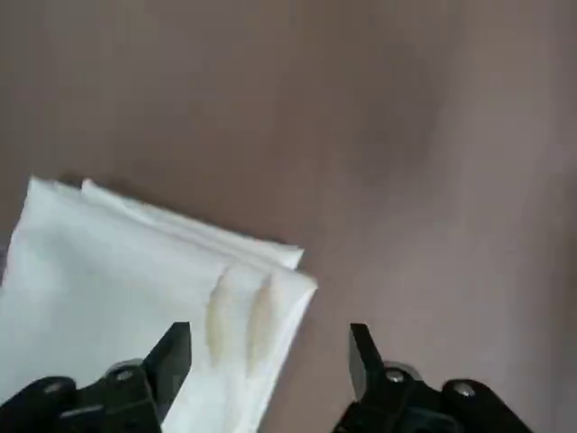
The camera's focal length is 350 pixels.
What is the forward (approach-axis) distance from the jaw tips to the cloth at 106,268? 3.7 in
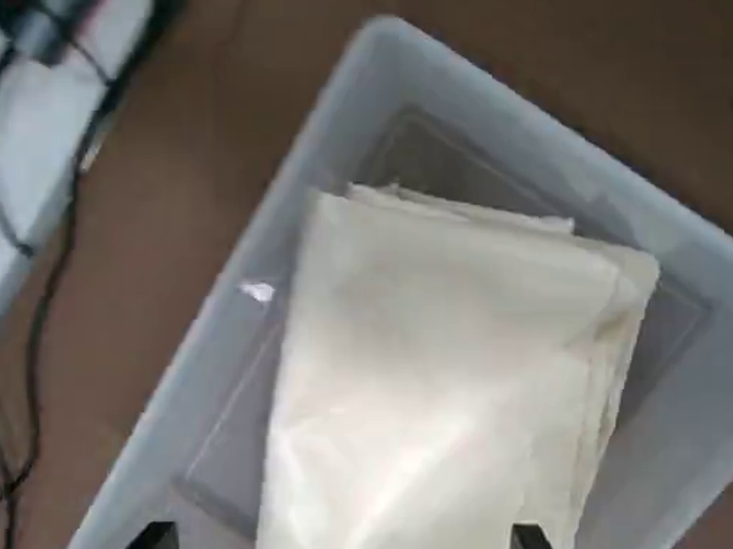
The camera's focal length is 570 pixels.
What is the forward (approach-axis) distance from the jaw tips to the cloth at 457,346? 5.2 in
